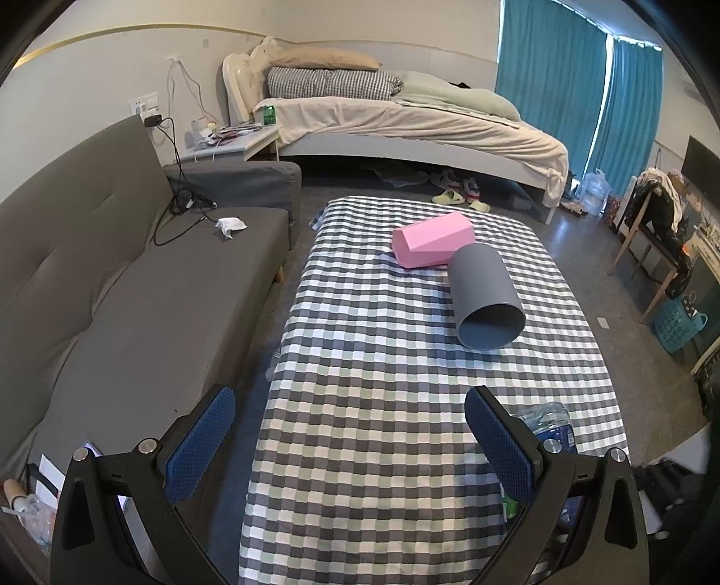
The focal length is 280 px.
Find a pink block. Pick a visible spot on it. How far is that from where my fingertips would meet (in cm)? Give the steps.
Where the fingertips would meet: pixel (348, 380), depth ~ 13.1 cm
Pink block: pixel (431, 245), depth ~ 31.3 cm
Ahead = object depth - fingertip depth = 31.3 - 13.1 = 18.2 cm
Right of the fingertips ~ 9.8 cm
Down from the fingertips ~ -11.0 cm
Total distance = sqrt(ahead**2 + right**2 + down**2) = sqrt(18.2**2 + 9.8**2 + (-11.0)**2) = 23.4 cm
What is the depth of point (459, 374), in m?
0.245
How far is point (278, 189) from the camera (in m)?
0.849
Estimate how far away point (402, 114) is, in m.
1.251
